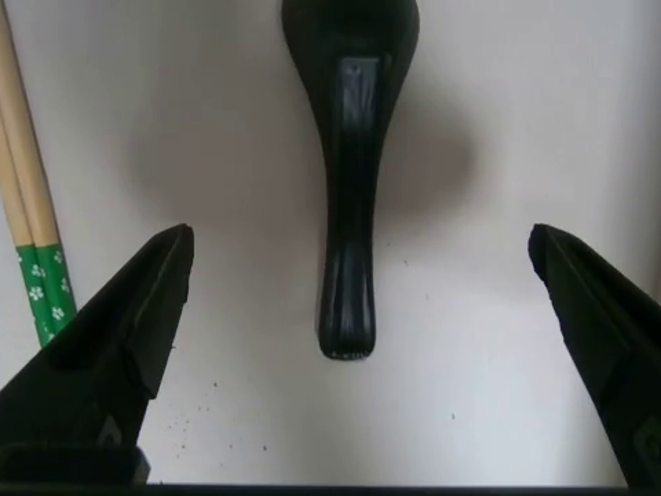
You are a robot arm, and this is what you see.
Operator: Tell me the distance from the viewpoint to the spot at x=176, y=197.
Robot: 17.3 centimeters.
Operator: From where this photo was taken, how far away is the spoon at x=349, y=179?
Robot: 15.1 centimeters.
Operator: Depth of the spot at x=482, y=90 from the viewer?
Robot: 16.1 centimeters.
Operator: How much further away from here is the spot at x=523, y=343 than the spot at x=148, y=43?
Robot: 2.9 centimeters.
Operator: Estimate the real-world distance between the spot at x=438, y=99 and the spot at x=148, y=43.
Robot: 10.6 centimeters.
